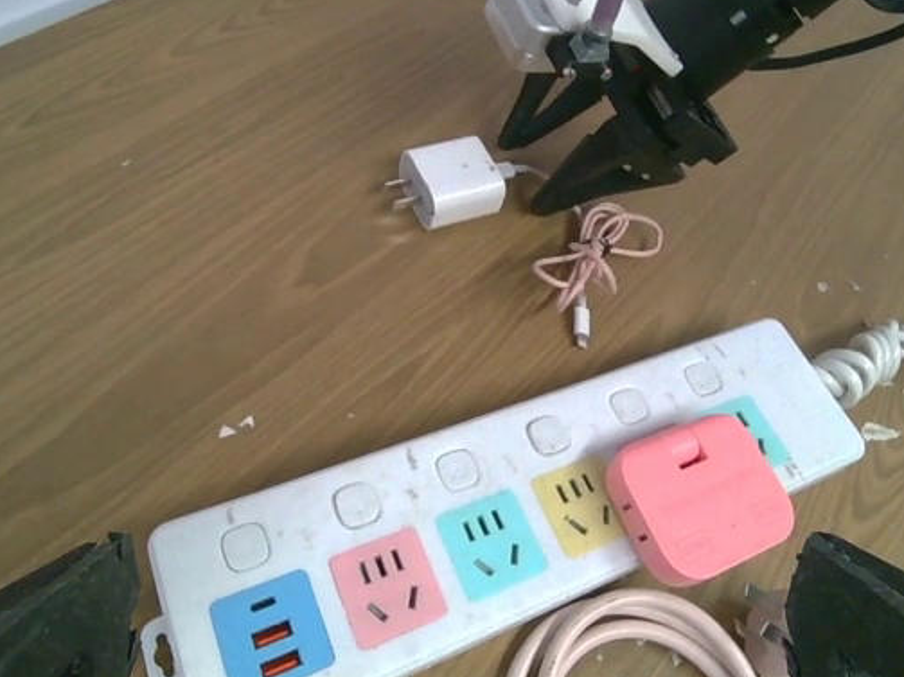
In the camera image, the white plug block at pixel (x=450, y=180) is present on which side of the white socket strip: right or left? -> Right
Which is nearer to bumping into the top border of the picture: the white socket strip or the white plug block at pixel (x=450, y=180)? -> The white plug block
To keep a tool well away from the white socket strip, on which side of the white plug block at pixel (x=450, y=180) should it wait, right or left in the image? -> Right
